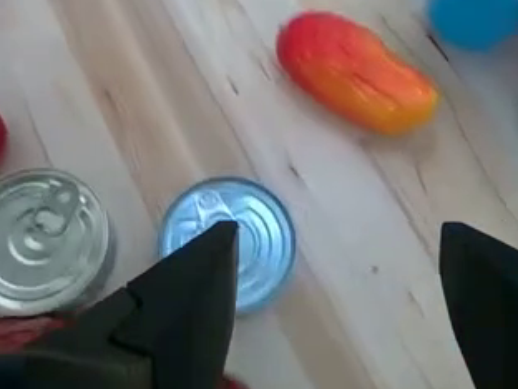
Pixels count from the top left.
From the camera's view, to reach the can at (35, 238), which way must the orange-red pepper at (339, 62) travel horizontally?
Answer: Left.
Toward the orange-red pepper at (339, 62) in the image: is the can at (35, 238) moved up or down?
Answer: Up.
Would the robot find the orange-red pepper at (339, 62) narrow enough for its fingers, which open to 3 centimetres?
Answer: No.
